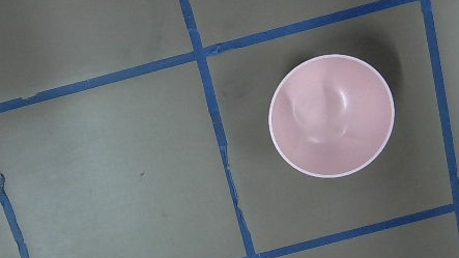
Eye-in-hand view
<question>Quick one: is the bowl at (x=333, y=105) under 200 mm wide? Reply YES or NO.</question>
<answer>YES</answer>
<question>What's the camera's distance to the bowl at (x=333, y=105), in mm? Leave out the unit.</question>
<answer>507</answer>
